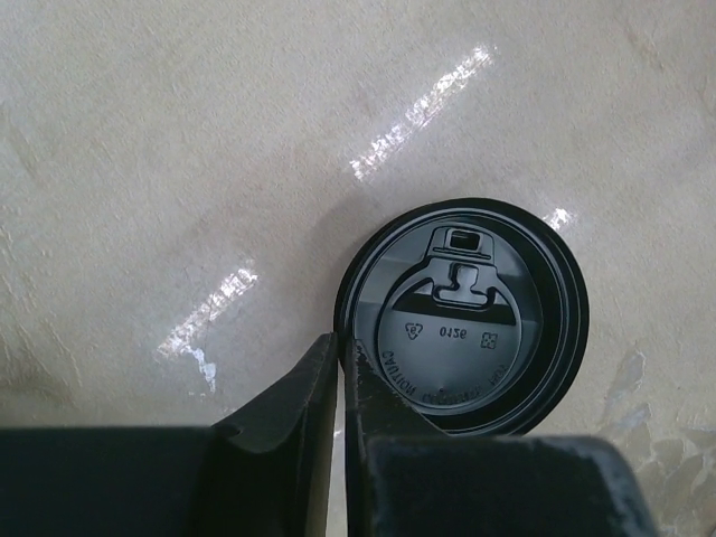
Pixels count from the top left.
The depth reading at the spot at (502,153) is 179 mm.
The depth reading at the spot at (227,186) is 170 mm.
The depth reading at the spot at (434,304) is 159 mm.
